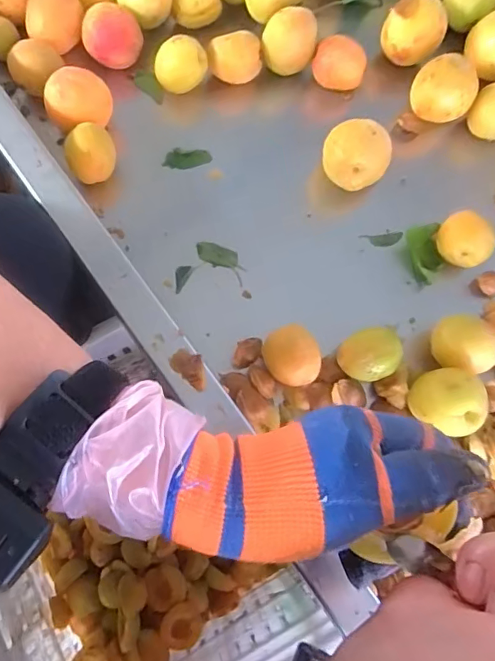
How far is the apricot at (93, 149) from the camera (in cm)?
38.0
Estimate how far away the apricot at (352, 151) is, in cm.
37.5
